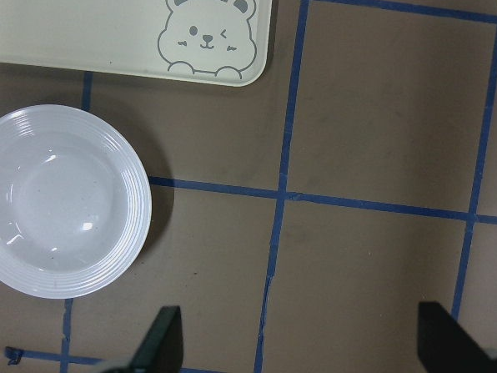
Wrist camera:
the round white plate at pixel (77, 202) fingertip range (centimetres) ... 39.1
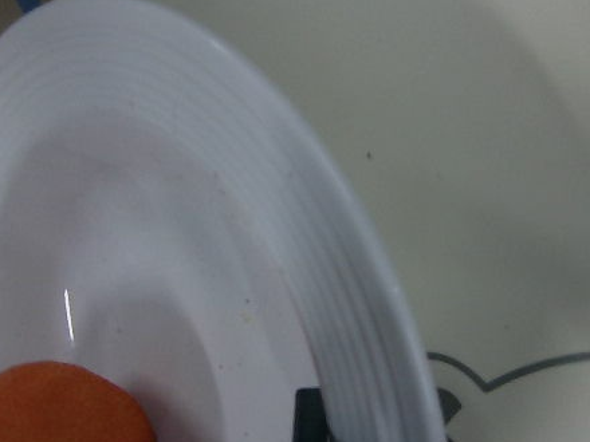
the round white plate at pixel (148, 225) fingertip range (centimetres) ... 9.3
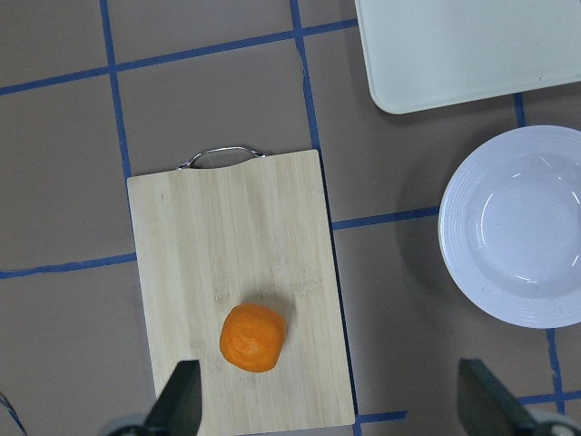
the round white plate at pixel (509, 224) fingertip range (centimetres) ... 41.0
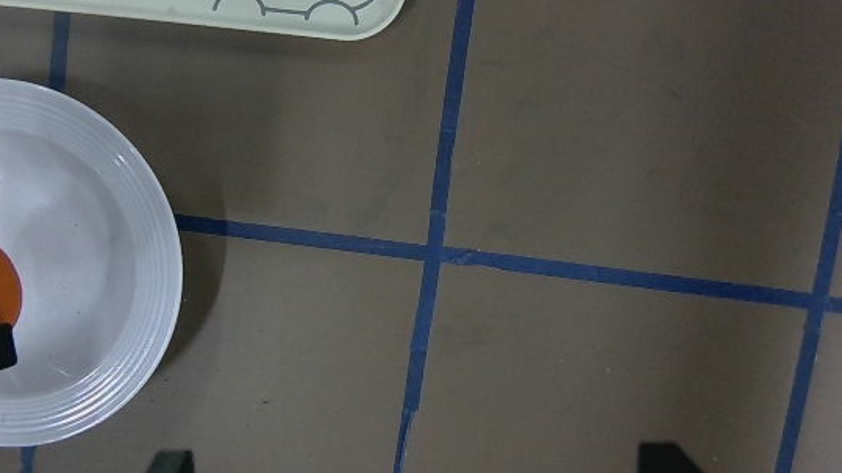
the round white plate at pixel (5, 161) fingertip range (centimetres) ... 36.9
